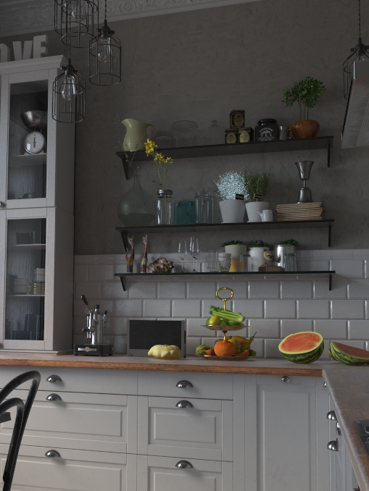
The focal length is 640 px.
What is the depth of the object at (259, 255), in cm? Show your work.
Edges: (258, 239), (258, 270)
Actual span ≈ 19.0 cm
Span in the image = 270 - 239 = 31 px
Distance from the camera = focal length * actual span / span in the image = 640 * 19.0 / 31 = 392.3 cm
